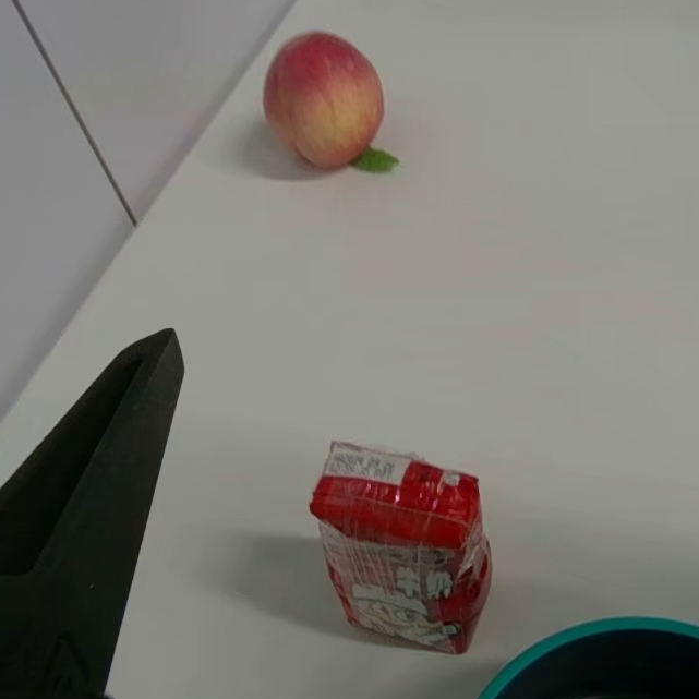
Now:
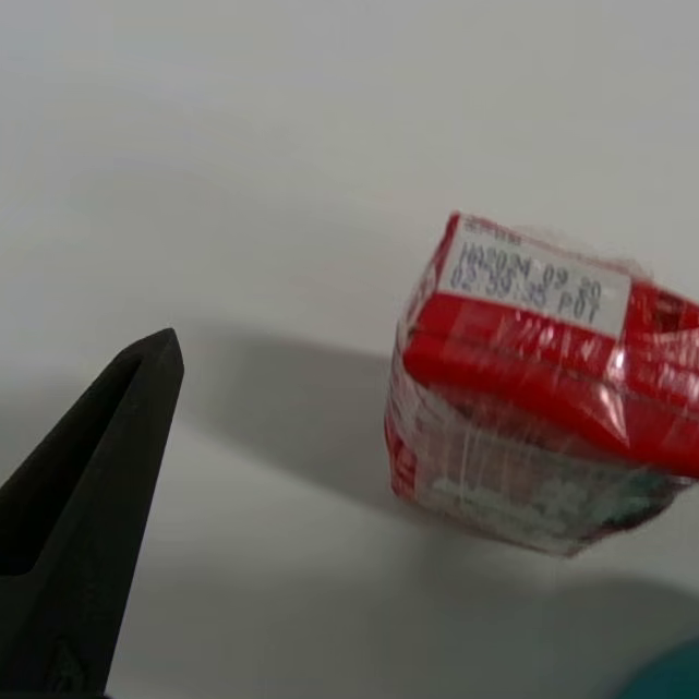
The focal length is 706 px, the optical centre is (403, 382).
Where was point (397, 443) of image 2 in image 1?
[332, 572]
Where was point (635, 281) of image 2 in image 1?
[412, 461]
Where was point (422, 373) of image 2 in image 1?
[319, 513]
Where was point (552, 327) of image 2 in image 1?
[370, 483]
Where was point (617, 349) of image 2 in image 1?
[398, 489]
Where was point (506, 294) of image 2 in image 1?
[352, 472]
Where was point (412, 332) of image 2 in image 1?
[313, 494]
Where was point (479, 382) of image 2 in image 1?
[341, 512]
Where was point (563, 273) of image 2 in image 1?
[377, 460]
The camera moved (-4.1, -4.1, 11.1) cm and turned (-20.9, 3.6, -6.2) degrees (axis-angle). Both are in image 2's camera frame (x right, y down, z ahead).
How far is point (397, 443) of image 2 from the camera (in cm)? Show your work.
In image 1: (332, 572)
Lens distortion: small
Corrected for the turn = (332, 572) rotated by (20.9, -3.6, 6.2) degrees = (283, 300)
Shift in y = 300 - 443 = -143 px
Pixels from centre = 300 - 382 = -82 px
Depth = (focal length · move down - pixels from centre · move ahead) / shift = (706 · (-4.1) - (-82) · 11.1) / (-143) = (-2894.6 - (-910.2)) / (-143) = -1984.4 / (-143) = 13.9 cm
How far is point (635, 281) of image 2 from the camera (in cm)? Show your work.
In image 1: (412, 461)
Lens distortion: small
Corrected for the turn = (412, 461) rotated by (20.9, -3.6, 6.2) degrees = (372, 198)
Shift in x = 372 - 635 = -263 px
Pixels from centre = 372 - 403 = -31 px
Depth = (focal length · move right - pixels from centre · move ahead) / shift = (706 · (-4.1) - (-31) · 11.1) / (-263) = (-2894.6 - (-344.1)) / (-263) = -2550.5 / (-263) = 9.7 cm
